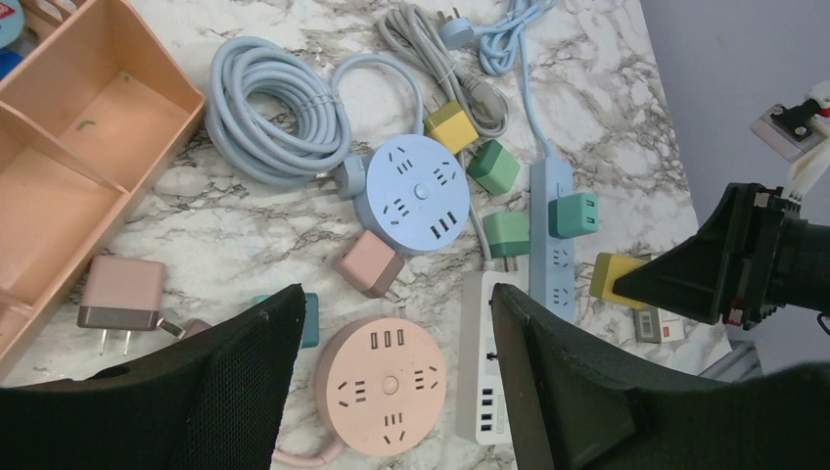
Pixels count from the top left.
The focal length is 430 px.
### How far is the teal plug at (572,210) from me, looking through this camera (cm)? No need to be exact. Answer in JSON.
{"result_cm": 44}

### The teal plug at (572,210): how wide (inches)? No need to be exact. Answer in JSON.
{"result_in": 2}

